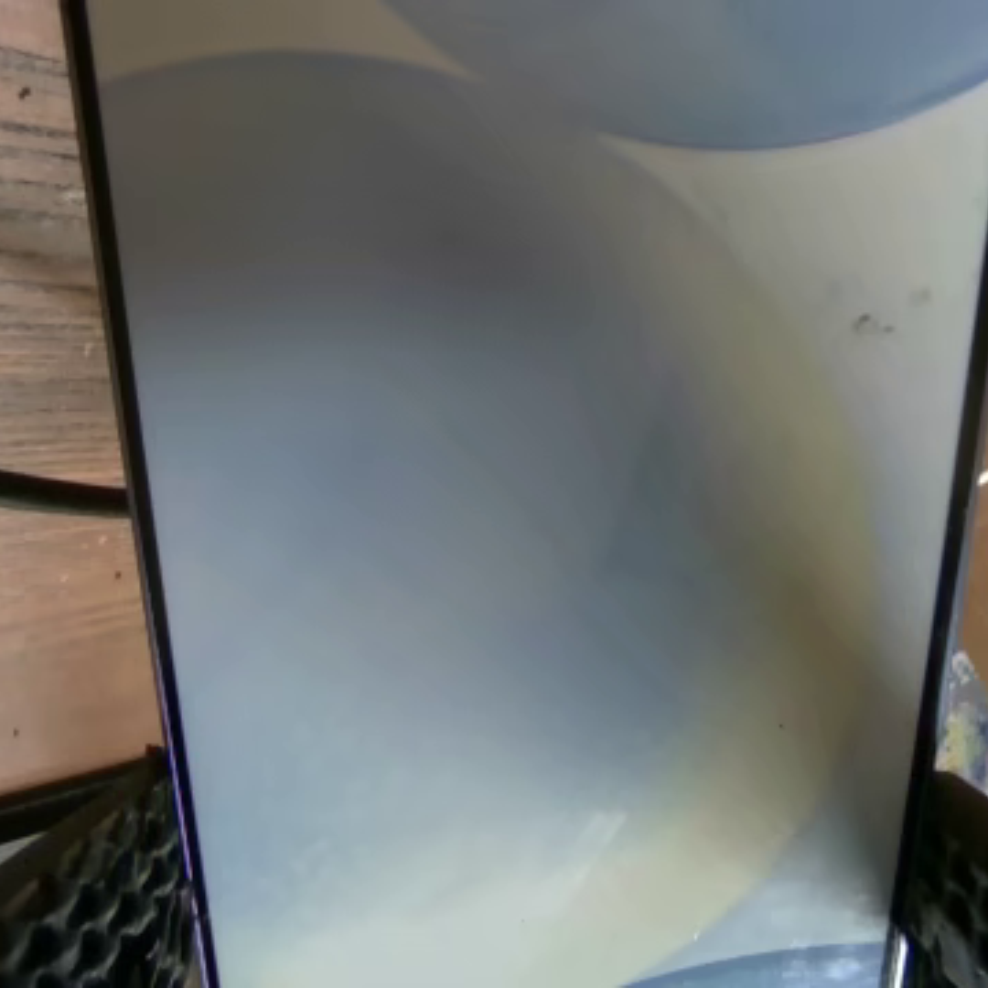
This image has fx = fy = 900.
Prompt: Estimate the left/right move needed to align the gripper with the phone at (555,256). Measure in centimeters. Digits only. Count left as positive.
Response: -0.1

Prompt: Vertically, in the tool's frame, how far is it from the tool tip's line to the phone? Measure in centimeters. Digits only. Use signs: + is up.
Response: 5.8

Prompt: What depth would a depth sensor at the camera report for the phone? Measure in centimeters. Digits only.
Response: 7.2

